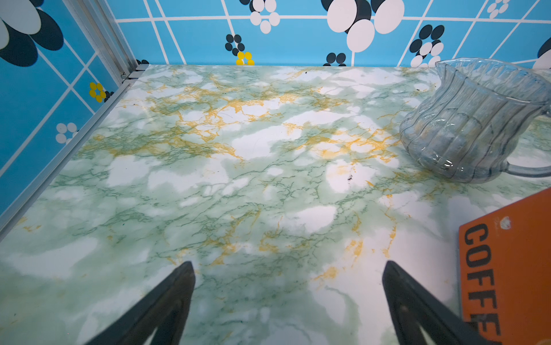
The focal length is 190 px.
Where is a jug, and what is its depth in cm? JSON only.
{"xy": [470, 119], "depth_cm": 18.1}
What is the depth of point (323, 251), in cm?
17.0
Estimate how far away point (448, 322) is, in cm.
6.1
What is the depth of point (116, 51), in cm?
35.8
